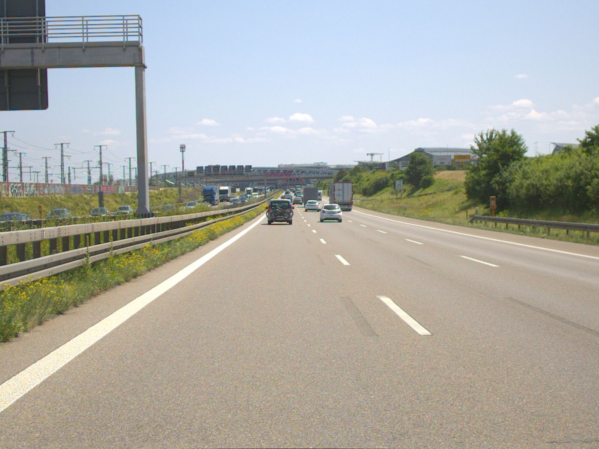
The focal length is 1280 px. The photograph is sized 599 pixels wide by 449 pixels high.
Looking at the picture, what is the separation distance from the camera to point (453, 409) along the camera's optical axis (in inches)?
386

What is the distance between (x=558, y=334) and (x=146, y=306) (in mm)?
6630

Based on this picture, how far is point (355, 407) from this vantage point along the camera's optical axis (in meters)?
10.0

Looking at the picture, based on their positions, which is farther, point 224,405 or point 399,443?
point 224,405

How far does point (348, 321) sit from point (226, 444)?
883 centimetres

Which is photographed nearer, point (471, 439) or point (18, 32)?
point (471, 439)

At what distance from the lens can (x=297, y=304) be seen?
65.2ft

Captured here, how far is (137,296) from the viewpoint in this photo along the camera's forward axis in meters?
21.2

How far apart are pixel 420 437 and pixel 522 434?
2.49ft

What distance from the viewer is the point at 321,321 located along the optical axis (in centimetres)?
1724

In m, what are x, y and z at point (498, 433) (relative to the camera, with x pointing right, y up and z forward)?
(1.36, -1.42, 8.80)

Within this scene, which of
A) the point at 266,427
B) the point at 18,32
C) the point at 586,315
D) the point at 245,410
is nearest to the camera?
the point at 266,427

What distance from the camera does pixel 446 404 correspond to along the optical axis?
10.0 meters

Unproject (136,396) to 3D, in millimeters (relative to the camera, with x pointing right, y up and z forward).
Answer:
(-1323, -1379, 10373)

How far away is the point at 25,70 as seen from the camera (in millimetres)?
48667

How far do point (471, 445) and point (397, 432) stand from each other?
0.69 m

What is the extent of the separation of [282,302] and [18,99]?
31040 millimetres

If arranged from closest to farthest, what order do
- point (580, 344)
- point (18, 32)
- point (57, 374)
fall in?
point (57, 374) → point (580, 344) → point (18, 32)

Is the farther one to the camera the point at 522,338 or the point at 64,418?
the point at 522,338

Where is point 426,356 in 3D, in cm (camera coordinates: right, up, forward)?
(130, -135, 1319)

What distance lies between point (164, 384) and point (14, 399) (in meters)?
1.40

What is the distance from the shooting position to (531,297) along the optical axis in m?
21.7

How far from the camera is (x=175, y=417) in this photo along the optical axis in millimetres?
9343
